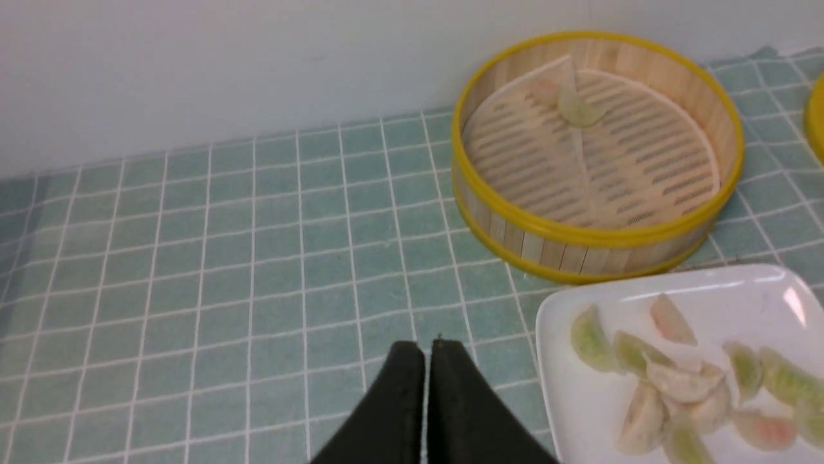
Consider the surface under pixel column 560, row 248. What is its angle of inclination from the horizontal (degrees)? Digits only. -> 90
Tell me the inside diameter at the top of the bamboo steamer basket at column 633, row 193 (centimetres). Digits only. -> 25.0
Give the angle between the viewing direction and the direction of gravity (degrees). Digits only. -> 36
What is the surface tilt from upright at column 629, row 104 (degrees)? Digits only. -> 87
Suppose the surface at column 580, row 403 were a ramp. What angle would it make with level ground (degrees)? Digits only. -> 1
